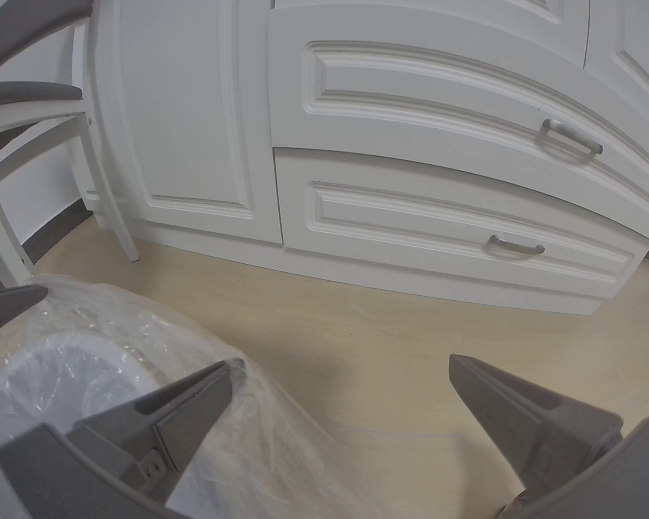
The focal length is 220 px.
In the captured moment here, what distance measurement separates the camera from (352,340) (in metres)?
0.353

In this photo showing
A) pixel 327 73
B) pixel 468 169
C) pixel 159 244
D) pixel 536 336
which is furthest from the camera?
pixel 159 244

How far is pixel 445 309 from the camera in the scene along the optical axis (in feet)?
1.290

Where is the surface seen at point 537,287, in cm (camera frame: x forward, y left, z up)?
(32.5, -42.5, -6.1)

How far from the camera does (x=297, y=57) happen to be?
201mm

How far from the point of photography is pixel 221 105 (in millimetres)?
265

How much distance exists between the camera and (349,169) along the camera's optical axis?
288 mm

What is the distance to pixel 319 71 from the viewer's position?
20.8cm

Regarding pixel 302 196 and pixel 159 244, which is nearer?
pixel 302 196

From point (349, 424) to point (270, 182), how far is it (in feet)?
1.208

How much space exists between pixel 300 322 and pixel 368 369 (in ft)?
0.458

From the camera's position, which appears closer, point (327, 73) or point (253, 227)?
point (327, 73)

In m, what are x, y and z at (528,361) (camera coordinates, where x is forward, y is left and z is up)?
(0.287, -0.373, -0.195)

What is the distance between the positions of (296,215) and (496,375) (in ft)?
1.113

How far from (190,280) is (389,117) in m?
0.487

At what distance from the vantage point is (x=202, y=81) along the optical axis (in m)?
0.244

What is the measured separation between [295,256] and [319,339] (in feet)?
0.544

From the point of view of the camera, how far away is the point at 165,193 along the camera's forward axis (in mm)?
407

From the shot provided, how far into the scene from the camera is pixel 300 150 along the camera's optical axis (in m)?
0.284

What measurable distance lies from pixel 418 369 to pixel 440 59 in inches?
16.45

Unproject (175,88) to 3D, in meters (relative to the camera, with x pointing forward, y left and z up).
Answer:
(0.256, 0.244, 0.266)

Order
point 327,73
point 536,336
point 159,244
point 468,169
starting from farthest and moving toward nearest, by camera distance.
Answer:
point 159,244 → point 536,336 → point 468,169 → point 327,73

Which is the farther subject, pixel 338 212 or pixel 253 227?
pixel 253 227
